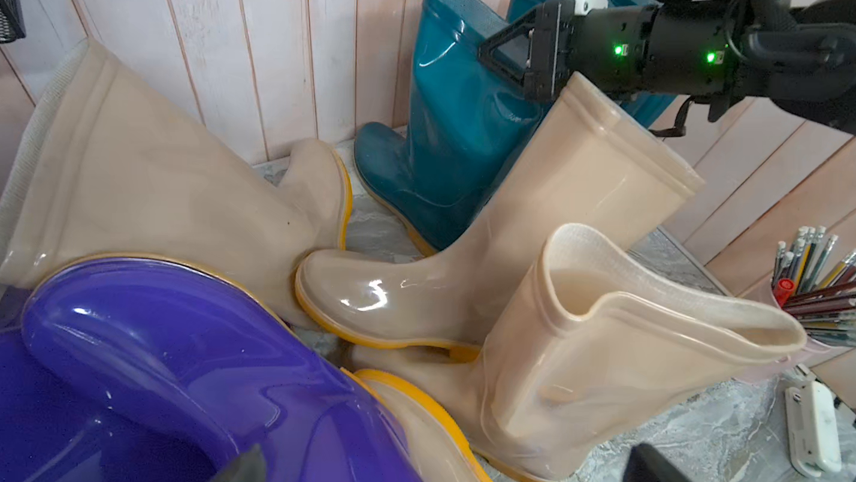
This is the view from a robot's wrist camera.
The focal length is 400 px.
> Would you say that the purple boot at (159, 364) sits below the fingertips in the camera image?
No.
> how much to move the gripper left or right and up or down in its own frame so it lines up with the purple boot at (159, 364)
Move the gripper 14.7 cm to the left and 6.1 cm down.
